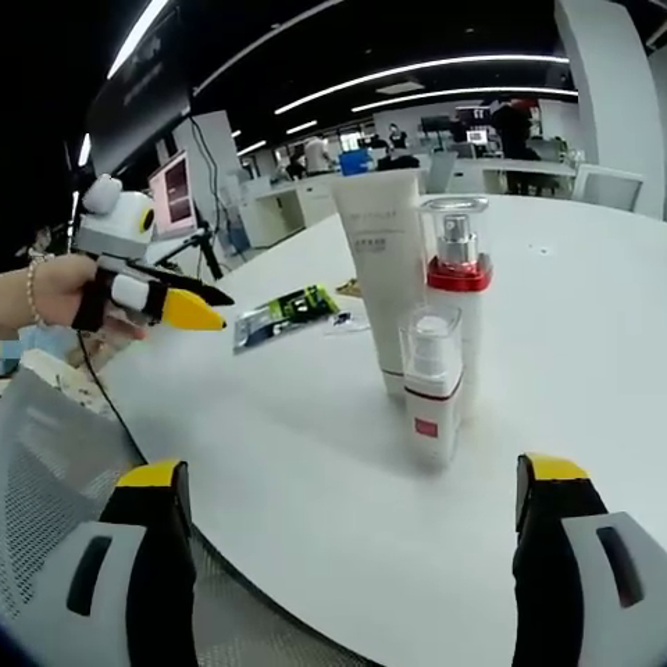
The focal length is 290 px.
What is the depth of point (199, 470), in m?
0.231
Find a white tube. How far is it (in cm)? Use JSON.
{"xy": [375, 202], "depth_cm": 16.9}
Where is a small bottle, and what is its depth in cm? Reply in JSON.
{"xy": [431, 332], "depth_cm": 13.3}
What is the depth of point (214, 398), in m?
0.318
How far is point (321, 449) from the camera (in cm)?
23.2
